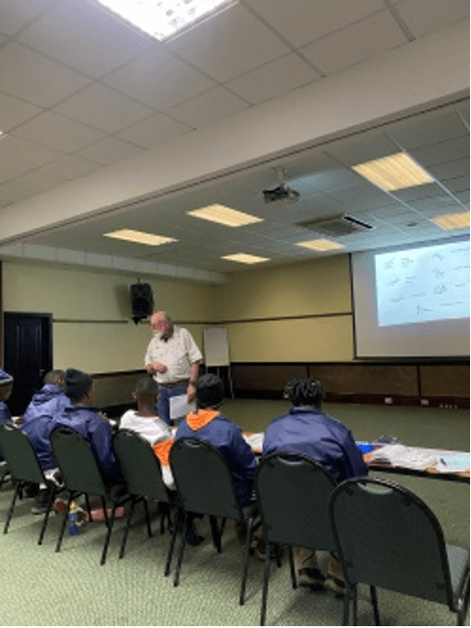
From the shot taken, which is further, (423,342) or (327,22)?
(423,342)

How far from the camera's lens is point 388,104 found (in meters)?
2.73

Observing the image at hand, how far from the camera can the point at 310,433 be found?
83.0 inches

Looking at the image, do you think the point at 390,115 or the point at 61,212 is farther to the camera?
the point at 61,212

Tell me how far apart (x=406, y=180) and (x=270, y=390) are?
19.9 feet

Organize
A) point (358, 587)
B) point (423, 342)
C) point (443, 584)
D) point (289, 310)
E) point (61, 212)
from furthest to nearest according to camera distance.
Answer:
point (289, 310), point (423, 342), point (61, 212), point (358, 587), point (443, 584)

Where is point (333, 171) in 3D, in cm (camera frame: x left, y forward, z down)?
(-94, 443, -136)

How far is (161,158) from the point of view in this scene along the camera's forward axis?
153 inches

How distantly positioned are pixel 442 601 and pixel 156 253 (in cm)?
688

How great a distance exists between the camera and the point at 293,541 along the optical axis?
2.06 m

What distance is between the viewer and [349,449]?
2.11m

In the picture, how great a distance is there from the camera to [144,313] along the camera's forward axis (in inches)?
337

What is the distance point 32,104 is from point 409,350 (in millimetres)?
7102

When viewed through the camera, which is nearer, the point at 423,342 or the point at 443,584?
the point at 443,584

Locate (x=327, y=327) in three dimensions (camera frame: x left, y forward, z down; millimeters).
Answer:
(-1821, 9234, 277)

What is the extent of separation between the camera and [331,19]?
2.42 metres

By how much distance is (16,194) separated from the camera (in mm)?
4879

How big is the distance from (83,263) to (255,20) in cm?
570

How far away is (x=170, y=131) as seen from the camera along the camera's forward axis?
143 inches

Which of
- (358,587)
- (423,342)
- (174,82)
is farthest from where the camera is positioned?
(423,342)

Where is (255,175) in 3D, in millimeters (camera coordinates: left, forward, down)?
(-188, 4367, -1303)

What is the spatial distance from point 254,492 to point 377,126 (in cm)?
227

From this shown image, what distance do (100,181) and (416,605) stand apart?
3994 mm
